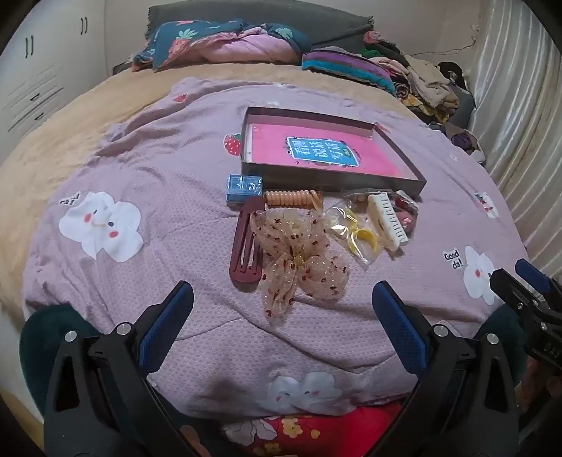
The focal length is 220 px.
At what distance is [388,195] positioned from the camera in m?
0.269

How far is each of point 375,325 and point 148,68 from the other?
1707 millimetres

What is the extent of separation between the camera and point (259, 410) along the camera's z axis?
16.2 cm

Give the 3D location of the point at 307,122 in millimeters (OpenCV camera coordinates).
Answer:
(58, -233, 438)

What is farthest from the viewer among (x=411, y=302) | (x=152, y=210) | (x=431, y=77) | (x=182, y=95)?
(x=431, y=77)

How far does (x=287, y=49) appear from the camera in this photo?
1.009 m

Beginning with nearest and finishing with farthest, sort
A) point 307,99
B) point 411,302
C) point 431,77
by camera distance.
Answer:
point 411,302, point 307,99, point 431,77

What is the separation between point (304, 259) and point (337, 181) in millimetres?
137

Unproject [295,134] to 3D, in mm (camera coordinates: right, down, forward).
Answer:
(29, -191, 414)

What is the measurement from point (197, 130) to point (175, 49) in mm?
1055

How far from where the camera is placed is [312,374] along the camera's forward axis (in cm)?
17.4

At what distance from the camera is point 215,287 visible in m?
0.196

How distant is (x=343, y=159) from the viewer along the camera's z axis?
0.370 metres

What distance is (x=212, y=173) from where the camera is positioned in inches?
11.62

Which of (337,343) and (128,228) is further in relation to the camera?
(128,228)

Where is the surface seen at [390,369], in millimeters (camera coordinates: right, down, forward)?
(124, 161, 187)

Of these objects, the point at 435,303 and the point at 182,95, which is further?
the point at 182,95

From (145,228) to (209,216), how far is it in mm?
83

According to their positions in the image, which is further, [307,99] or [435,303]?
[307,99]

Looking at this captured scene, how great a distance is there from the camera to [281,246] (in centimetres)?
20.5

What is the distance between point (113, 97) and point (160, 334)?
1.006m

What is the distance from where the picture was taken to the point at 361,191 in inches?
11.58

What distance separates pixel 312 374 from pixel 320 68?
1354 millimetres
